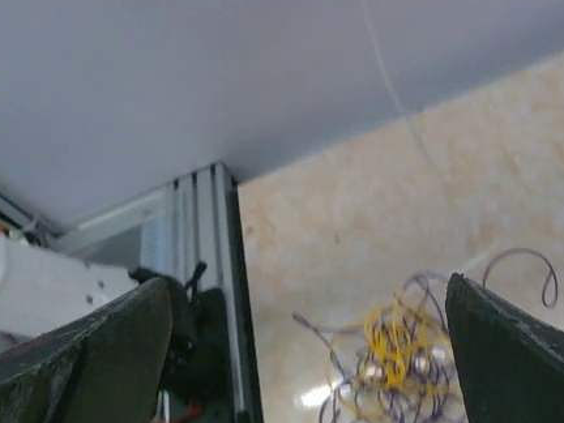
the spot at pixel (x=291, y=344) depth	530 mm
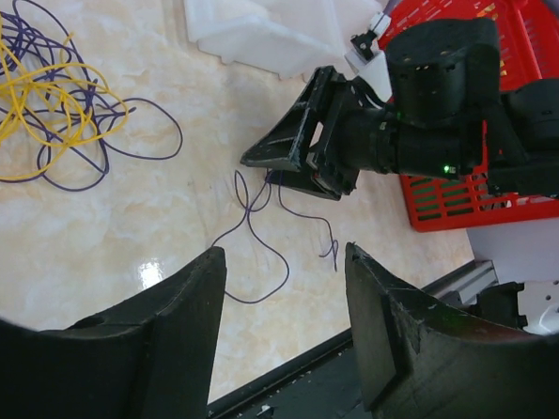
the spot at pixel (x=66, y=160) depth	289 mm
